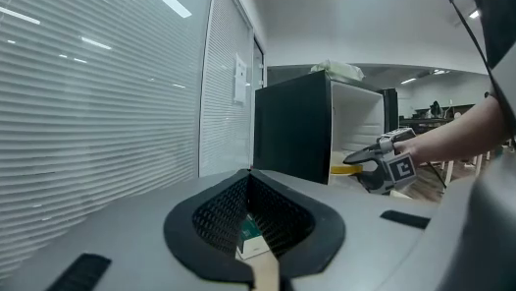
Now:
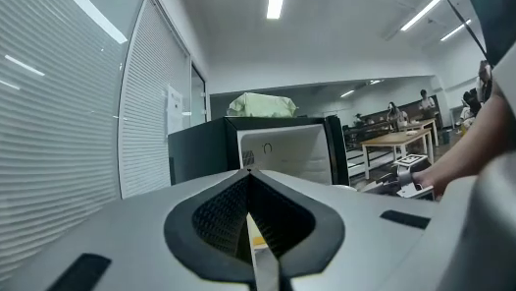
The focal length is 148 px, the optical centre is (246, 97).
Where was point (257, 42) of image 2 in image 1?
[317, 16]
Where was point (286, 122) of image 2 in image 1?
[357, 84]
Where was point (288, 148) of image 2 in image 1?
[350, 114]
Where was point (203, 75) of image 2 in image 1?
[262, 47]
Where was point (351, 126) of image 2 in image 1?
[407, 117]
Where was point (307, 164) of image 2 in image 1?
[361, 128]
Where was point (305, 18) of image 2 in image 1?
out of view
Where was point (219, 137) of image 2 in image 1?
[318, 82]
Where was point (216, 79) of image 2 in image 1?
[274, 51]
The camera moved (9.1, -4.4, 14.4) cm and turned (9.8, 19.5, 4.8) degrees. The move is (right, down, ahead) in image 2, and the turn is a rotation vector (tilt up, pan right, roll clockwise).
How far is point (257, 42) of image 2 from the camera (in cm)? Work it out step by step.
Match in image 1: (317, 16)
Lens distortion: too large to triangulate
Depth by eye ≈ 320.9 cm
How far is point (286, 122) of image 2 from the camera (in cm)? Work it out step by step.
Match in image 1: (357, 84)
Lens distortion: too large to triangulate
Depth by eye ≈ 32.5 cm
